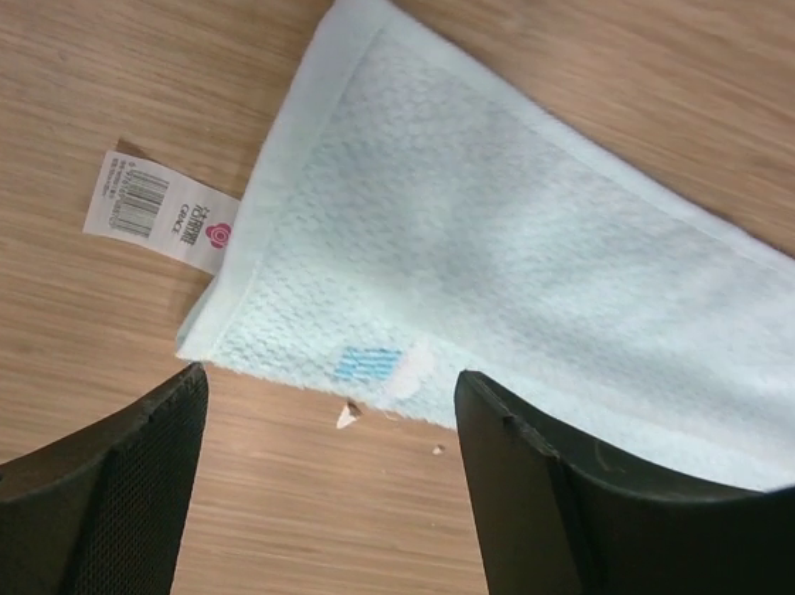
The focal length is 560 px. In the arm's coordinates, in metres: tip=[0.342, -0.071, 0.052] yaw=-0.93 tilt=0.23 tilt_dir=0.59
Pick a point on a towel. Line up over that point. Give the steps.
Towel: at (430, 231)
Where the gripper would land: (335, 281)
Offset right in the picture ~ 0.030 m
Offset up in the picture ~ 0.017 m
Picture right, in the arm's axes = (cos(yaw), sin(yaw)) = (cos(-0.93), sin(-0.93)) = (0.598, -0.802)
Picture up, in the arm's axes = (-sin(yaw), cos(yaw)) = (0.802, 0.598)
Move = offset right * picture right + offset up * picture up = 0.030 * (0.598, -0.802) + 0.017 * (0.802, 0.598) = (0.032, -0.014) m
New position = tip + move = (0.342, -0.071) + (0.032, -0.014) = (0.374, -0.085) m
Distance to move = sqrt(0.032**2 + (-0.014)**2) = 0.035 m
Lined up to begin with (within 0.02 m)? 0.035 >= 0.02, so no
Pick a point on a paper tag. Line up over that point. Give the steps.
Paper tag: at (146, 206)
Where the gripper would land: (335, 281)
Offset right in the picture ~ -0.058 m
Offset up in the picture ~ 0.026 m
Picture right, in the arm's axes = (cos(yaw), sin(yaw)) = (cos(-0.93), sin(-0.93)) = (0.598, -0.802)
Picture up, in the arm's axes = (-sin(yaw), cos(yaw)) = (0.802, 0.598)
Move = offset right * picture right + offset up * picture up = -0.058 * (0.598, -0.802) + 0.026 * (0.802, 0.598) = (-0.014, 0.062) m
New position = tip + move = (0.342, -0.071) + (-0.014, 0.062) = (0.328, -0.009) m
Distance to move = sqrt((-0.014)**2 + 0.062**2) = 0.064 m
Lined up to begin with (within 0.02 m)? 0.064 >= 0.02, so no
